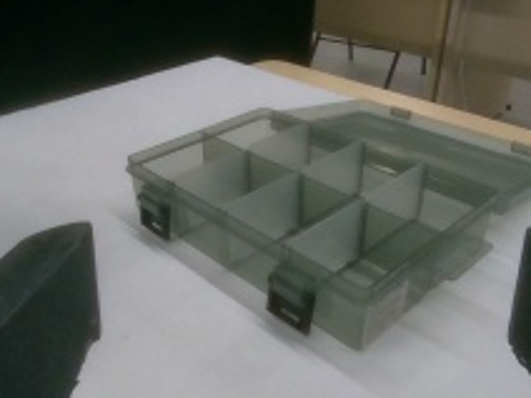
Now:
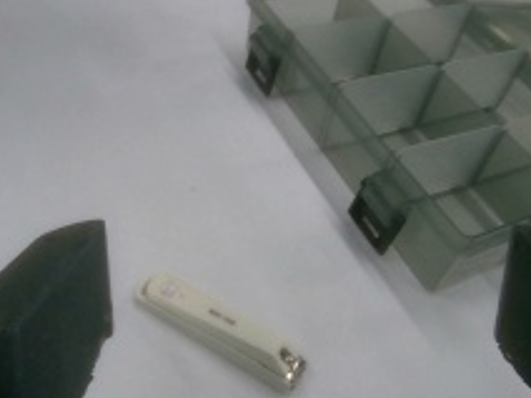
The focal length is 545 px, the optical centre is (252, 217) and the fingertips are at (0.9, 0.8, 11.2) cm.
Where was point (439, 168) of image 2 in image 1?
[329, 248]
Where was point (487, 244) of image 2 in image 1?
[385, 291]
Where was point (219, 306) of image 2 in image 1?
out of view
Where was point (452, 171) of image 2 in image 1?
[340, 248]
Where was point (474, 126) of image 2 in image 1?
[344, 208]
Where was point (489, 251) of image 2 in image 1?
[391, 297]
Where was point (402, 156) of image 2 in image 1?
[293, 245]
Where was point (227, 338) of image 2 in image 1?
out of view
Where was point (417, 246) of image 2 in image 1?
[332, 315]
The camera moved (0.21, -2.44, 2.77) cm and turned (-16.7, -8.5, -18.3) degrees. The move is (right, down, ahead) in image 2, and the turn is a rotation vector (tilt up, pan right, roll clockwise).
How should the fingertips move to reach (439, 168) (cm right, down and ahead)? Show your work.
In image 1: (329, 248)
Lens distortion: small
Without the rotation = (329, 248) rotated by (16.7, 8.5, 18.3) degrees = (427, 125)
Shift in y = 125 - 168 = -43 px
Pixels from centre = 125 - 217 = -92 px
Depth = (focal length * move down - pixels from centre * move ahead) / shift = (545 * (-2.44) - (-92) * 2.77) / (-43) = (-1329.8 - (-254.84)) / (-43) = -1074.96 / (-43) = 25.0 cm
Right of the camera = (x - centre x) * depth / focal length = (439 - 252) * 25.0 / 545 = 8.6 cm
Down from the camera = (y - centre y) * depth / focal length = (168 - 217) * 25.0 / 545 = -2.2 cm
From the fingertips = (right, down, depth) - fingertips = (8.6, -2.2, 25.0) - (0.9, 0.8, 11.2) = (7.7, -3.0, 13.8) cm
Between the fingers? no
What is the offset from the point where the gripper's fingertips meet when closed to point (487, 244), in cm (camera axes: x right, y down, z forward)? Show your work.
In image 1: (385, 291)
Lens distortion: small
Without the rotation = (385, 291) rotated by (16.7, 8.5, 18.3) degrees = (466, 186)
Shift in y = 186 - 244 = -58 px
Pixels from centre = 186 - 217 = -31 px
Depth = (focal length * move down - pixels from centre * move ahead) / shift = (545 * (-2.44) - (-31) * 2.77) / (-58) = (-1329.8 - (-85.87)) / (-58) = -1243.93 / (-58) = 21.4 cm
Right of the camera = (x - centre x) * depth / focal length = (487 - 252) * 21.4 / 545 = 9.2 cm
Down from the camera = (y - centre y) * depth / focal length = (244 - 217) * 21.4 / 545 = 1.1 cm
From the fingertips = (right, down, depth) - fingertips = (9.2, 1.1, 21.4) - (0.9, 0.8, 11.2) = (8.3, 0.3, 10.2) cm
Between the fingers? no
